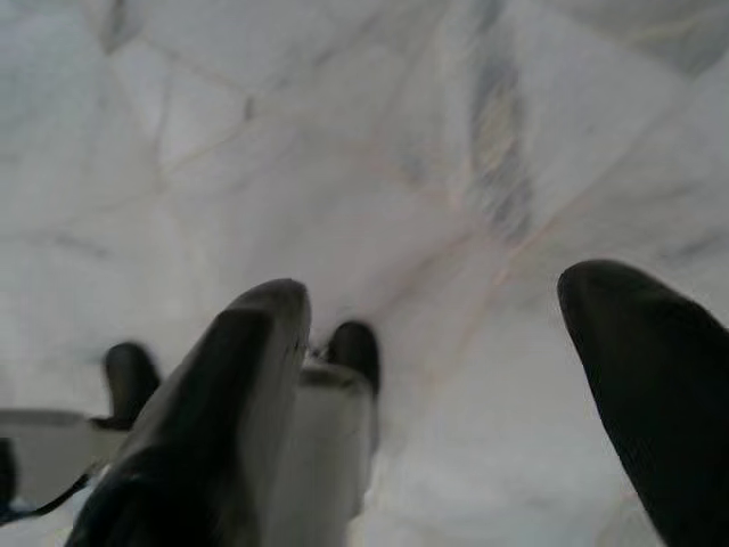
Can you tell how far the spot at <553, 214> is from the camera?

About 63.0 cm

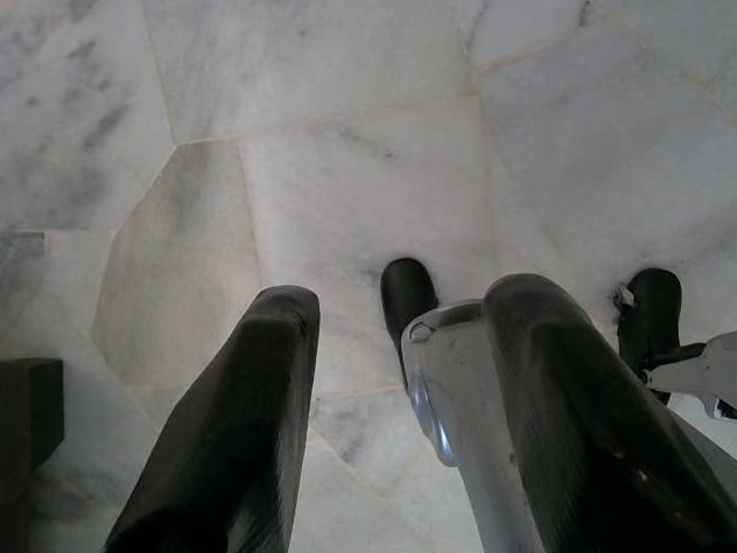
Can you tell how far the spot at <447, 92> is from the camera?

About 60.8 cm

